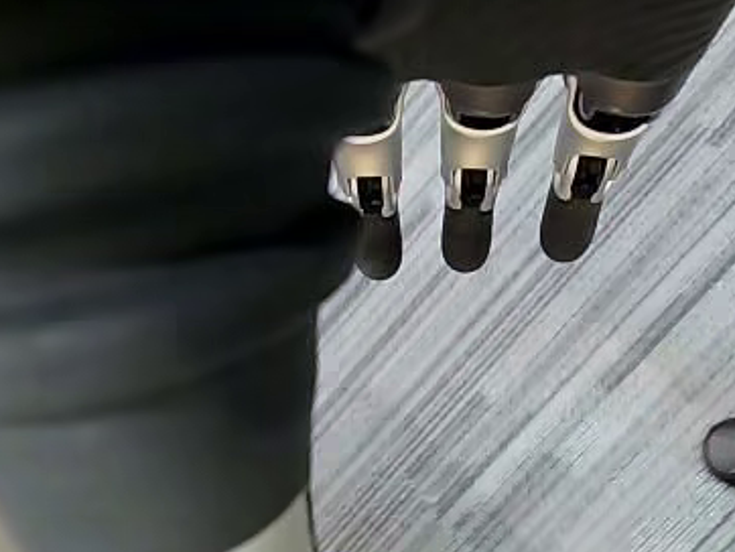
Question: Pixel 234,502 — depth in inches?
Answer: Pixel 234,502 sits 2.3 in from the camera.

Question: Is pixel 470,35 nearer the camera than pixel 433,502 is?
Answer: yep

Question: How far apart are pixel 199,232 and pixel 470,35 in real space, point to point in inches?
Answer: Taking depth into account, pixel 199,232 and pixel 470,35 are 1.7 in apart.

